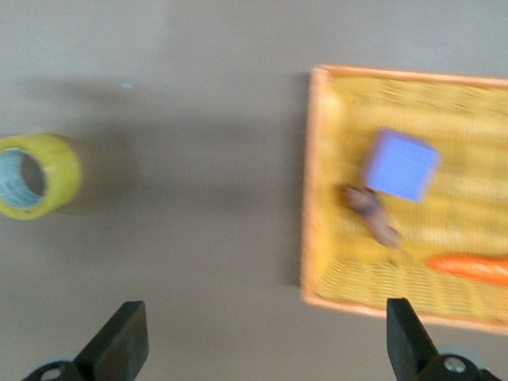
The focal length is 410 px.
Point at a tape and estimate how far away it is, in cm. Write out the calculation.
Pixel: (61, 172)
Edges: (26, 134), (33, 218)
Size in pixels = √((33 − 26)² + (218 − 134)²) = 84 px
Actual size ≈ 11.0 cm
Distance from the camera = focal length × actual size / size in pixels = 410 × 11.0 / 84 = 53.7 cm
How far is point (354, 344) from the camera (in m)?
0.563
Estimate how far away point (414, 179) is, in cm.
45.2
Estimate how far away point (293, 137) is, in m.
0.526
